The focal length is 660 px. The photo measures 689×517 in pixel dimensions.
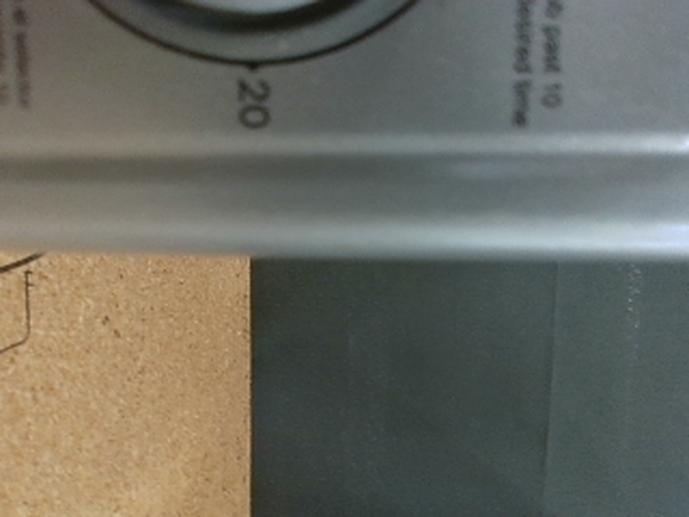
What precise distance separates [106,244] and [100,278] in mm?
203

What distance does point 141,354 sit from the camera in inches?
11.31

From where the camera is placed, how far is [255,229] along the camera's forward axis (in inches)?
2.38

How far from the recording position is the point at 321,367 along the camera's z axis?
43.3cm

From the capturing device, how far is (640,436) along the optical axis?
15.67 inches

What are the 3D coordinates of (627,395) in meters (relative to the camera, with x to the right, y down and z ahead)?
(0.163, 0.083, 0.396)

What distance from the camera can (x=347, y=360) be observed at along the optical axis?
428 mm

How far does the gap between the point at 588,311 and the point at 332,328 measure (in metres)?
0.16

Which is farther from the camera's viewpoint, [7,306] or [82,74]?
[7,306]

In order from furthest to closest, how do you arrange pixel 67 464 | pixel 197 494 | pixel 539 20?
1. pixel 197 494
2. pixel 67 464
3. pixel 539 20

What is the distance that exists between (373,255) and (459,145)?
0.042ft

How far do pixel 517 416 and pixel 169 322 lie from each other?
22.4cm

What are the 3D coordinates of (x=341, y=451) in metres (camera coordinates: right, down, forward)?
(-0.009, 0.130, 0.438)

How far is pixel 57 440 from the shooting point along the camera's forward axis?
229 millimetres

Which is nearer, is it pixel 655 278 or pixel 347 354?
pixel 655 278

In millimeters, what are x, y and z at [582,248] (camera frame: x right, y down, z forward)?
(21, -1, 60)

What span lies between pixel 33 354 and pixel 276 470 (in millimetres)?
265

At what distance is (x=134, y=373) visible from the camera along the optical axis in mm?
282

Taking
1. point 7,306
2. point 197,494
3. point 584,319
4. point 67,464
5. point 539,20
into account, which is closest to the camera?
point 539,20

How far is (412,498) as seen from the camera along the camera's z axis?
0.43m

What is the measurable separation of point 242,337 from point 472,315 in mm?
147

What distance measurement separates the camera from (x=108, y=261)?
10.15 inches

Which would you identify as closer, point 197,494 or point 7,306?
point 7,306
